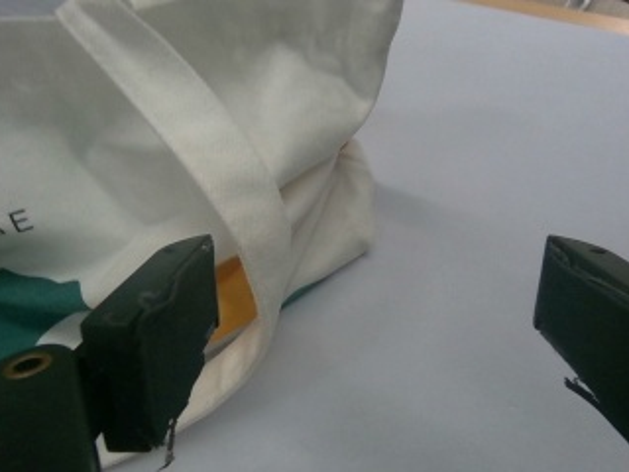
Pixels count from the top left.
**What distance is the cream strap at (219, 168) from the camera at (cm)? Leave out the unit.**
13.9

**Say the depth of the spot at pixel (205, 128). Answer in cm. Leave out the unit.**
14.3

**In this picture, how far from the camera is the spot at pixel (498, 118) (cm)? Leave out the unit.**
26.0

**the camera and the spot at pixel (555, 61) less than 10 cm apart?**
no

**Between the cream strap at (219, 168) and the spot at pixel (555, 61), how far is it (cm)? Leave out the unit.**
26.4

